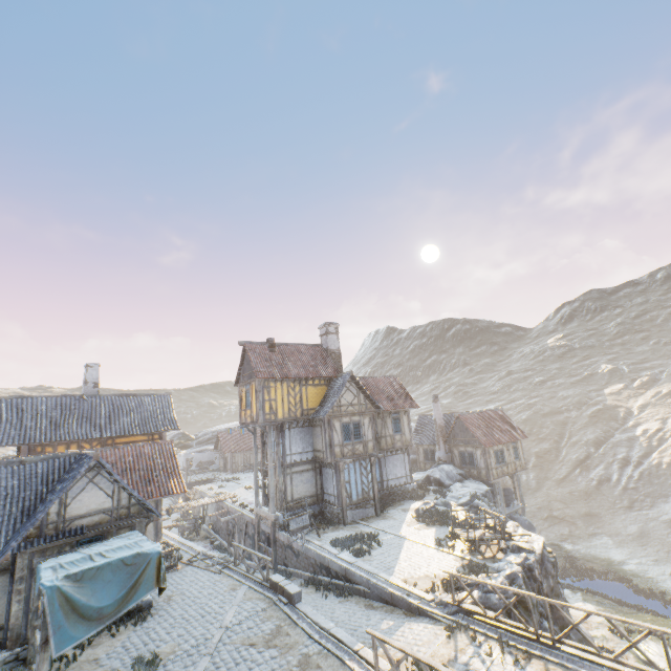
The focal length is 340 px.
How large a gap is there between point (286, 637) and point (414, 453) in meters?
31.7

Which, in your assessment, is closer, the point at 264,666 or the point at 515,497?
the point at 264,666

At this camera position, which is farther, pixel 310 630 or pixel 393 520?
pixel 393 520

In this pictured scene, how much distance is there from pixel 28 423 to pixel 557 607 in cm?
2780

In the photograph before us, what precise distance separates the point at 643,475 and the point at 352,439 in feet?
140

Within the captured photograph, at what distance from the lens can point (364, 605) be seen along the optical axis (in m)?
14.0

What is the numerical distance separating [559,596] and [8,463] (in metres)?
23.9

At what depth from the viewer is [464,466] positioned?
1272 inches

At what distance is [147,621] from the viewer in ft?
42.5

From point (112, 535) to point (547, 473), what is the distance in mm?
55944

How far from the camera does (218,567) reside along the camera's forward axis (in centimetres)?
1698

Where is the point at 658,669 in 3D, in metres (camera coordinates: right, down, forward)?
(7.80, 8.05, 8.09)

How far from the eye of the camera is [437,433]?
34375 millimetres

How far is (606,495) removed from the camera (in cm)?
4194

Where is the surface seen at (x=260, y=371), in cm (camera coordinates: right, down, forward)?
(-519, 250, 2322)

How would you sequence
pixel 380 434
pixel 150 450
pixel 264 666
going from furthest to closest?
pixel 380 434 > pixel 150 450 > pixel 264 666

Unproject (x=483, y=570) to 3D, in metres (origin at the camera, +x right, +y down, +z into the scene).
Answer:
(6.29, 9.98, 14.23)

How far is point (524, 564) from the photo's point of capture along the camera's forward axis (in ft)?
47.4

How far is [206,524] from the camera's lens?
3466 centimetres

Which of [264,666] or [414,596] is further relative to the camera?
[414,596]

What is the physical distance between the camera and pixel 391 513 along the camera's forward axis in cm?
2355

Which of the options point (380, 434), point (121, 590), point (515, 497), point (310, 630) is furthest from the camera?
point (515, 497)

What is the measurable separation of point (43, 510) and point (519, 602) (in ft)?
59.7
